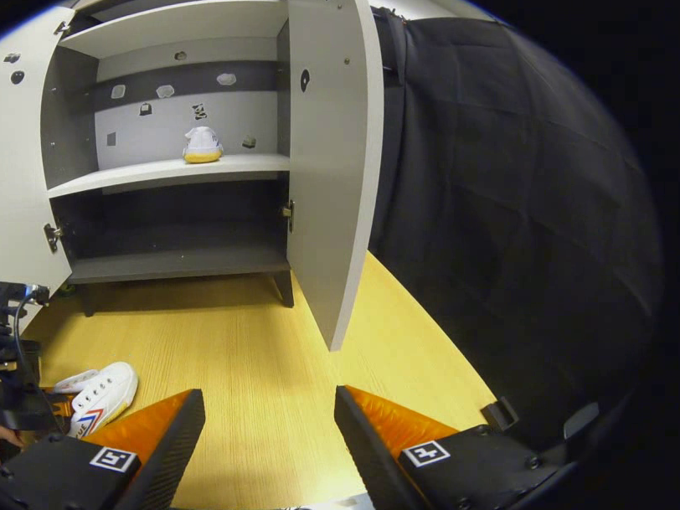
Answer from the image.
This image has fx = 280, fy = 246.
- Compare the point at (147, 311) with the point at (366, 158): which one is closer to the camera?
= point at (366, 158)
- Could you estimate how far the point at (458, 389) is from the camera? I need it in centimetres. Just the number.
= 40.2
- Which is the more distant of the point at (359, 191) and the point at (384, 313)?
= point at (384, 313)
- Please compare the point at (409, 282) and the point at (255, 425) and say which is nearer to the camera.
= point at (255, 425)
